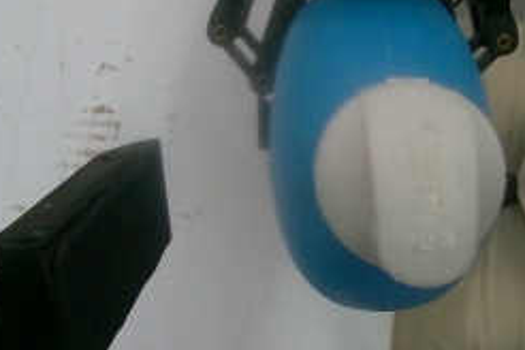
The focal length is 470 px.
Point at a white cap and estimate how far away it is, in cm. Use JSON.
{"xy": [410, 184], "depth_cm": 6.8}
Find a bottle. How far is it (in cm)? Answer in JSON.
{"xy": [336, 67], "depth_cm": 9.4}
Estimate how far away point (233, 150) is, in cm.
35.7
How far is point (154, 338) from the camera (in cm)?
33.8
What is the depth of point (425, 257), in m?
0.068
